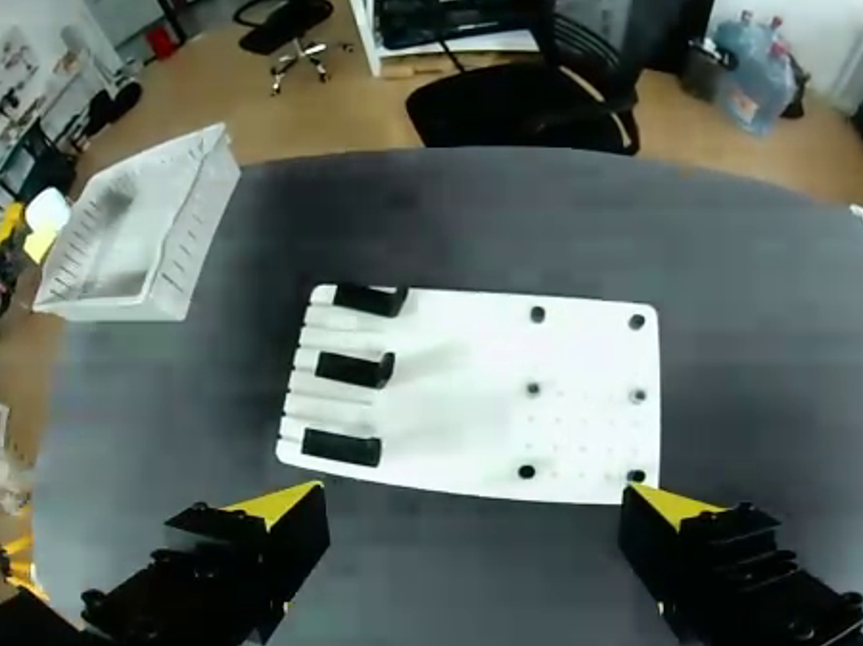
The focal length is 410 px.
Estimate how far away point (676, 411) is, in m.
0.29
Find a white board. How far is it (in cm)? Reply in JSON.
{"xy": [495, 392], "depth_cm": 30.2}
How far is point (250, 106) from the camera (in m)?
1.68
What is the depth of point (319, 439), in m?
0.27
